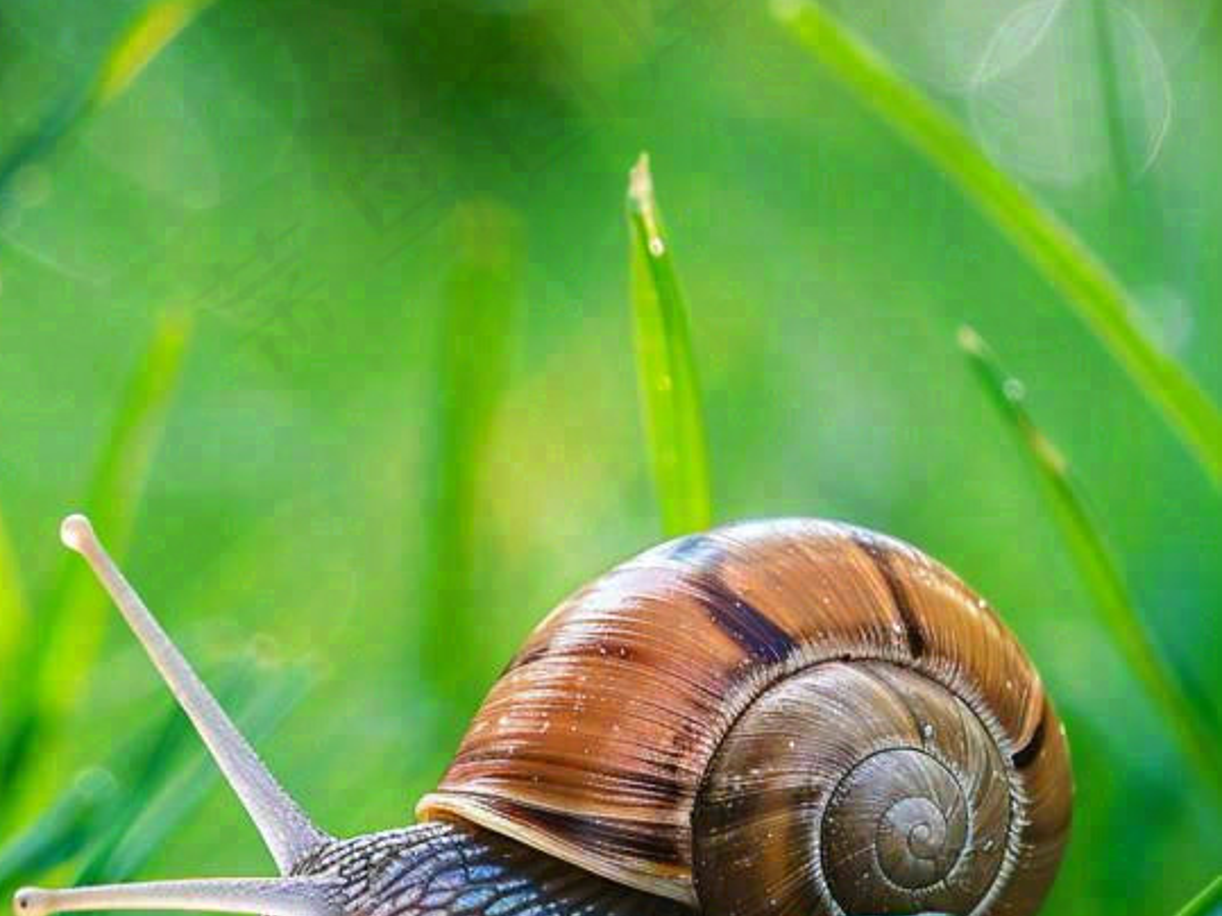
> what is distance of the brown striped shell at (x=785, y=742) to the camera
It's about 7.3 in away.
